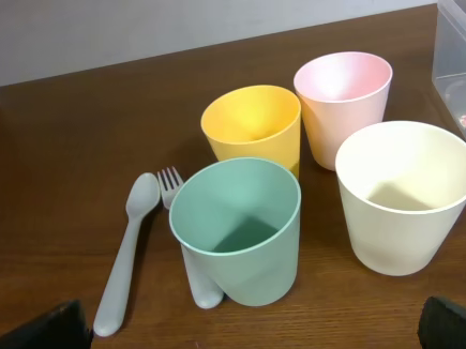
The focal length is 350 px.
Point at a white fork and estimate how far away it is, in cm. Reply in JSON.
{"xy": [208, 293], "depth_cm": 25.3}
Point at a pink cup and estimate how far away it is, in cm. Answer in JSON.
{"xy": [341, 81], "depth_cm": 31.2}
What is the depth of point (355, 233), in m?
0.223
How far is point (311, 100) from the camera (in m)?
0.261
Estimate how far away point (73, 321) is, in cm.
8.8
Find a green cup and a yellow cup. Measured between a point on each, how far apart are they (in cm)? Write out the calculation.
Green cup: at (234, 213), depth ≈ 25.4 cm
Yellow cup: at (251, 118), depth ≈ 30.0 cm
Offset across the image ≈ 8.0 cm
Depth offset = 30.0 − 25.4 = 4.6 cm
Total distance = √(offset across the image² + depth offset²) = √(8.0² + 4.6²) = 9.2 cm
